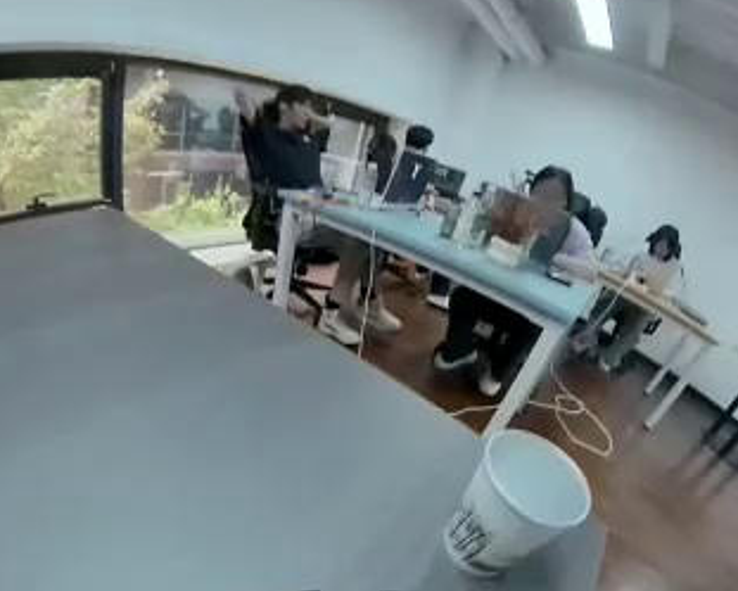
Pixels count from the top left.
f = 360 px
Camera distance of the spot at pixel (615,331)? ~291 centimeters.
Of the two, the spot at pixel (347,366) and the spot at pixel (338,278), which is closest to the camera? The spot at pixel (347,366).
Guess how far the spot at pixel (658,509) is from the lens. ~134 centimeters.
What's the camera depth reading for the spot at pixel (499,169)? ~393 centimeters.
How far into the scene is the spot at pixel (314,316), counting from the camera? ~216 centimeters.
distance camera the spot at pixel (679,286) ~259 centimeters.
